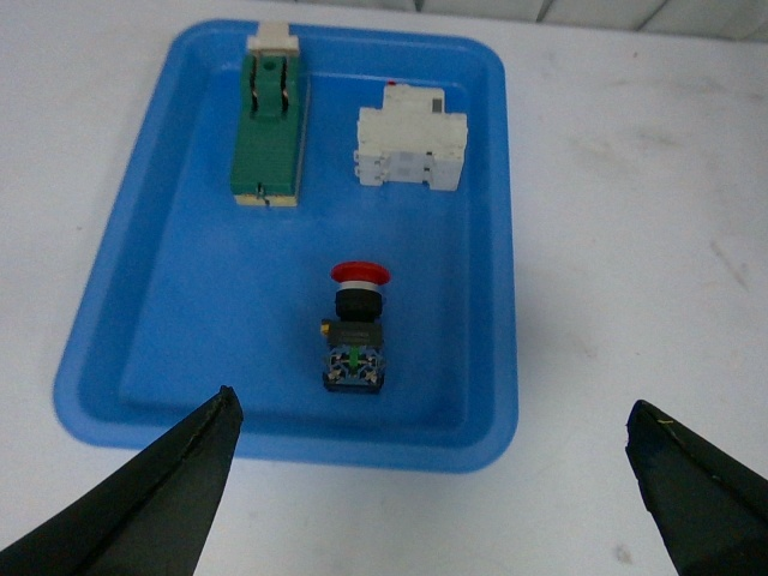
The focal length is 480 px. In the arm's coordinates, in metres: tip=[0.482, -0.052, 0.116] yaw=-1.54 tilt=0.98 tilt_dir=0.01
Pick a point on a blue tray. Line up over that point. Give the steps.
Blue tray: pixel (209, 294)
Where the gripper would land: (381, 482)
Offset right in the image ~ -0.118 m
Offset up in the image ~ 0.116 m
Image right, in the arm's axes = (cos(yaw), sin(yaw)) = (cos(-1.54), sin(-1.54)) = (0.031, -1.000)
Image up, in the arm's axes = (-sin(yaw), cos(yaw)) = (1.000, 0.031)
Move = offset right * image right + offset up * image up = -0.118 * (0.031, -1.000) + 0.116 * (1.000, 0.031) = (0.112, 0.122) m
Target = tip + move = (0.482, -0.052) + (0.112, 0.122) = (0.594, 0.070) m
Length of the move = sqrt(0.112**2 + 0.122**2) = 0.166 m
Lined up before the move (within 0.02 m)? 0.166 >= 0.02, so no
